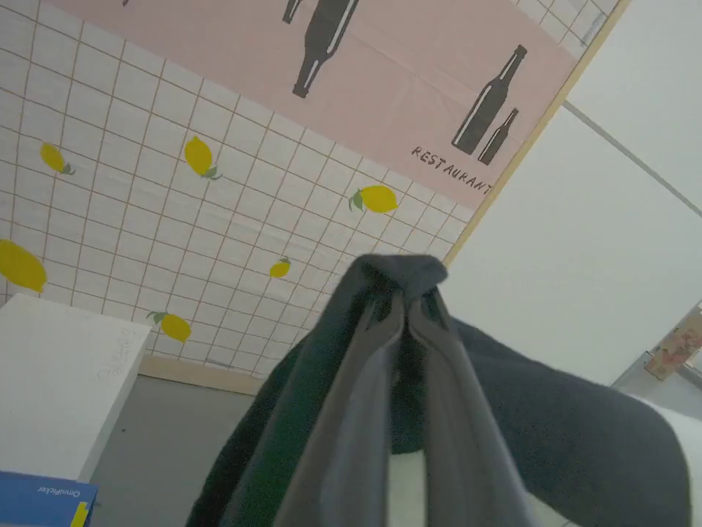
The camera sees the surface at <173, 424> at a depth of 74.8 centimeters.
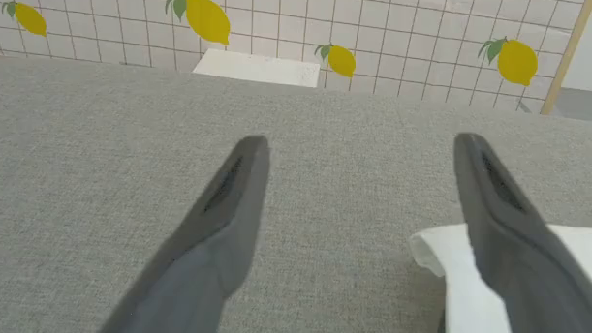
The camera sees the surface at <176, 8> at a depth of 87.8 centimeters.
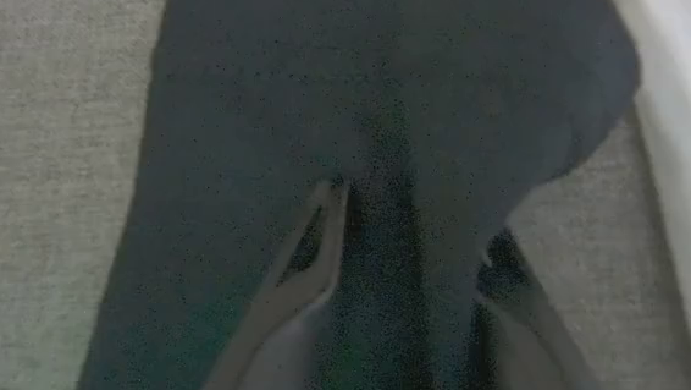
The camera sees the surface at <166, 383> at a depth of 10.3 centimeters.
